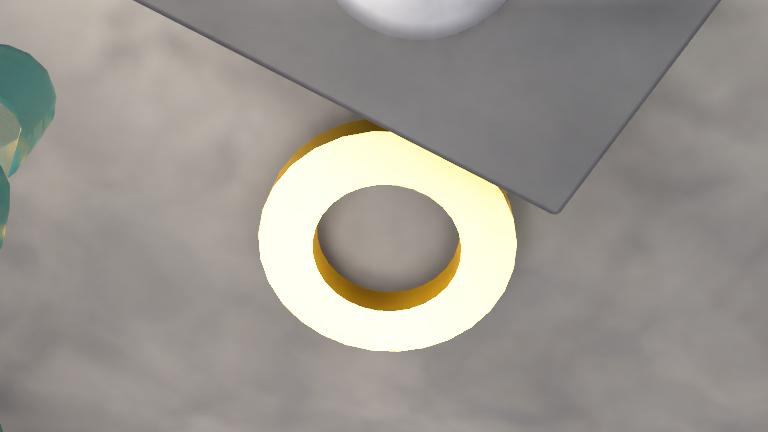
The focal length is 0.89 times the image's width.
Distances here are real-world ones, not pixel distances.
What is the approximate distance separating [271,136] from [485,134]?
66 millimetres

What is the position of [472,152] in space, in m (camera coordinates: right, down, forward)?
(0.021, -0.015, 0.167)

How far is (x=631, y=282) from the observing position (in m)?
0.22

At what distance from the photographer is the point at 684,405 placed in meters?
0.24

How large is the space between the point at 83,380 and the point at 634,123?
205 mm

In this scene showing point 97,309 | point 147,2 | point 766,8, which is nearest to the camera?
point 147,2

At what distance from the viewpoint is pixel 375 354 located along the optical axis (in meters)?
0.23

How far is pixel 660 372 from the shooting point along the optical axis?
233mm

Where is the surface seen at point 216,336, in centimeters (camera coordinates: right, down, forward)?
(-5.7, 4.1, 23.4)

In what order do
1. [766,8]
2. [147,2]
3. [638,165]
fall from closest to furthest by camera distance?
[147,2] < [766,8] < [638,165]

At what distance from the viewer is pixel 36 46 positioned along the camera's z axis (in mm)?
188

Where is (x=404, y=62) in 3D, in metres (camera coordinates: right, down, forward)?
(0.005, -0.035, 0.157)

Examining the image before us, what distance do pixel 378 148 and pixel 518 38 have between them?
5.1 cm

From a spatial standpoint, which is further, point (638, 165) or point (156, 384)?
point (156, 384)

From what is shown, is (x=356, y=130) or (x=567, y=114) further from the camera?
(x=356, y=130)

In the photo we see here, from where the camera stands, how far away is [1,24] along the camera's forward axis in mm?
185

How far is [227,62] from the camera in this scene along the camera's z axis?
0.19 metres

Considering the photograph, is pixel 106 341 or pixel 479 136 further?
pixel 106 341

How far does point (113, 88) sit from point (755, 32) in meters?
0.17

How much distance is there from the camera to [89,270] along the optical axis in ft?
0.73

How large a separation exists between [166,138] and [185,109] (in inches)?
0.44

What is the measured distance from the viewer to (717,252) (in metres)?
0.21

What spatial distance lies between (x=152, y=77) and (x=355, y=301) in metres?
0.09
